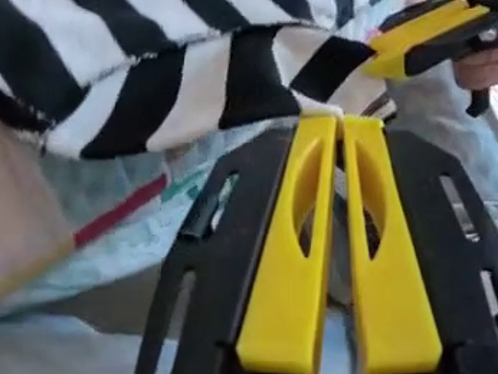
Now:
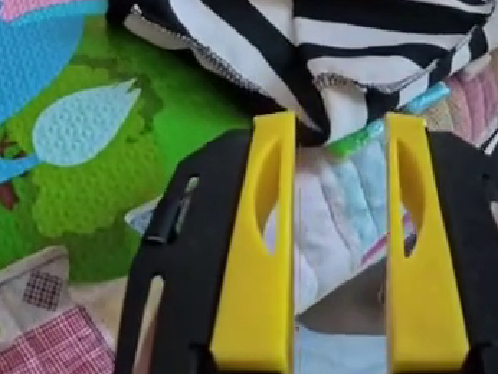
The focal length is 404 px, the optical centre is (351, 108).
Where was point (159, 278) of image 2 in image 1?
on the gripper
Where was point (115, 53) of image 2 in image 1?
out of view
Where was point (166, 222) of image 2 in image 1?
on the gripper
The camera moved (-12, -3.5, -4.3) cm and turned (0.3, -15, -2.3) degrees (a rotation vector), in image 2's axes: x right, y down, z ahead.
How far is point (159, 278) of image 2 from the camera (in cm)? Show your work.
Same point in image 1: it moves with the camera, so can't triangulate
Depth by eye ≈ 7.2 cm
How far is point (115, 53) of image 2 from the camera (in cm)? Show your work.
Same point in image 1: out of view, so can't triangulate
Depth by eye ≈ 23.9 cm
